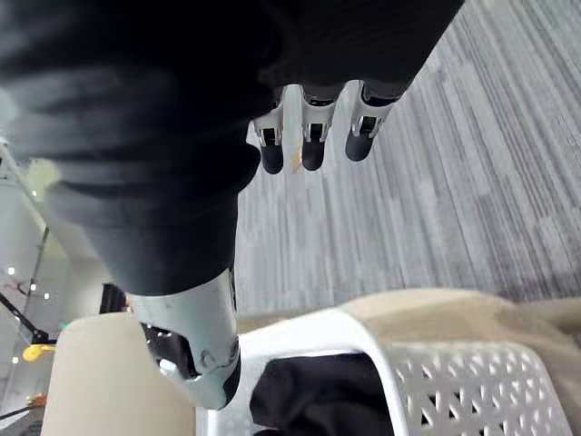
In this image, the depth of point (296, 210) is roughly 55.3 in.
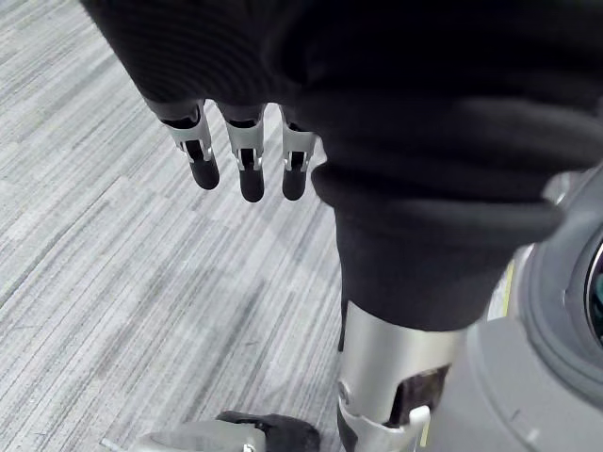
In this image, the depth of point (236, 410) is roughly 20.3 in.
